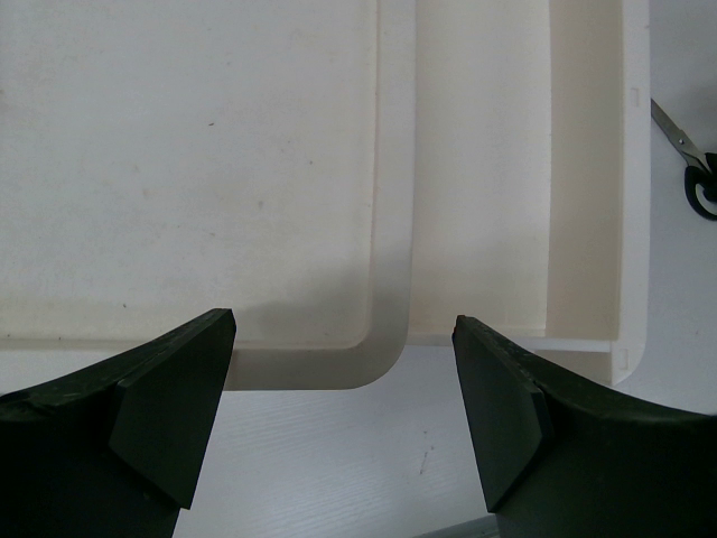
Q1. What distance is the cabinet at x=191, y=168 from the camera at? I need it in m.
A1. ~0.177 m

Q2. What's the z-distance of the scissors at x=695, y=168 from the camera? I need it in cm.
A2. ~43.2 cm

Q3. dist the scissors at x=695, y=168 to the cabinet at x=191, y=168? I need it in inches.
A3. ~18.9 in

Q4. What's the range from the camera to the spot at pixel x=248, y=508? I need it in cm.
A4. ~39.5 cm

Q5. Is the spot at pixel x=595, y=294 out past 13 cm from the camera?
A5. yes

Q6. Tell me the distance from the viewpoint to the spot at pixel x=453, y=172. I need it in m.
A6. ~0.263 m

